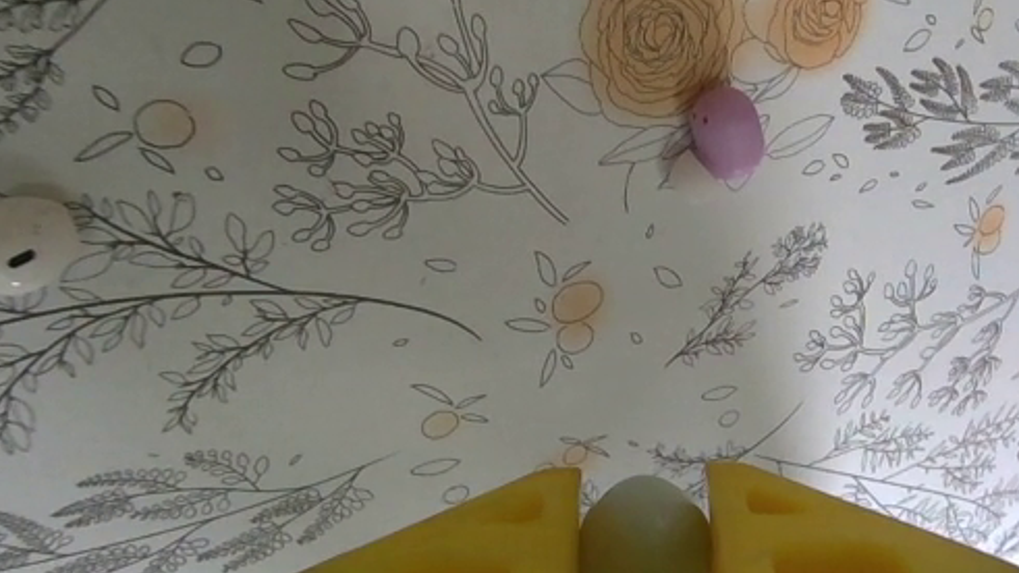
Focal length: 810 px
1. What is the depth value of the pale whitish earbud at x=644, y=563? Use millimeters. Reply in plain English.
I'd say 87 millimeters.
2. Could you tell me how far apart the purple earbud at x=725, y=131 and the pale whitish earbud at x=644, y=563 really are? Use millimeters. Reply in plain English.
Close to 106 millimeters.
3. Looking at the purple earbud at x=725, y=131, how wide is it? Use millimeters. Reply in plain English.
roughly 16 millimeters
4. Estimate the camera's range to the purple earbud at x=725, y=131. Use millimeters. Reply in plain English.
Roughly 177 millimeters.
